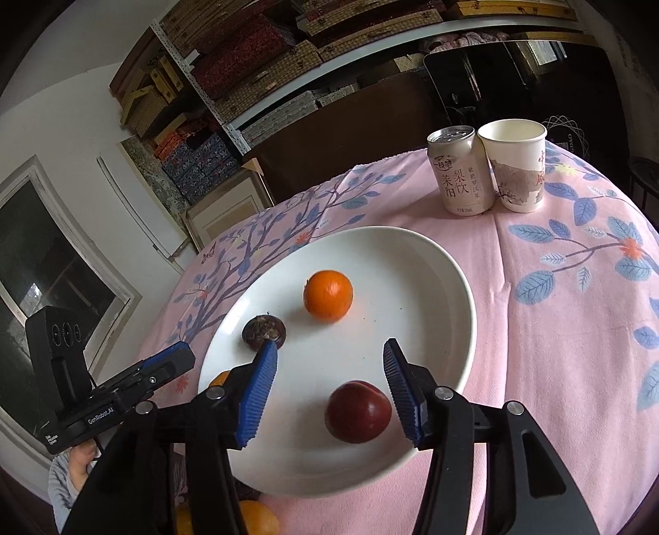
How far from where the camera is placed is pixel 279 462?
145 millimetres

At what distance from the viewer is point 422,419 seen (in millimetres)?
68

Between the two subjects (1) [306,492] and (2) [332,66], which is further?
(2) [332,66]

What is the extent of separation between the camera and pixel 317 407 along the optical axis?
0.582 ft

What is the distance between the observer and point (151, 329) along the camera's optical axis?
46.8cm

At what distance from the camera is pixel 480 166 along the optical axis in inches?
7.96

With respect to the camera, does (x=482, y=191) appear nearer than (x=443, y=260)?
No

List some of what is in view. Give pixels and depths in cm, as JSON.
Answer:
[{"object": "paper cup", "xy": [515, 164], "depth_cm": 16.8}, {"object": "drink can", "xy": [459, 171], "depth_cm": 21.0}, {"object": "dark red plum", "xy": [357, 412], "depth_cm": 12.5}]

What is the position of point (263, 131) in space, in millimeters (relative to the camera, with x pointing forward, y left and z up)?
(1032, 322, 714)

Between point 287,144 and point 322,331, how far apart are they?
1050mm

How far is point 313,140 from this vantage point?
3.233 feet

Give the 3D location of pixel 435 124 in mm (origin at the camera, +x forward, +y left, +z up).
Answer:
(803, -414, 618)

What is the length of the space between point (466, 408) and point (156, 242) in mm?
1617

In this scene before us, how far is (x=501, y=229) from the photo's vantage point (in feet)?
0.673

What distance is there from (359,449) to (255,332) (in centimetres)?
14.3

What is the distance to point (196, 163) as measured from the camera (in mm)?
1228

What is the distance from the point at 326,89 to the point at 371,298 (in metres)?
1.123

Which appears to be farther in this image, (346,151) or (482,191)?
(346,151)
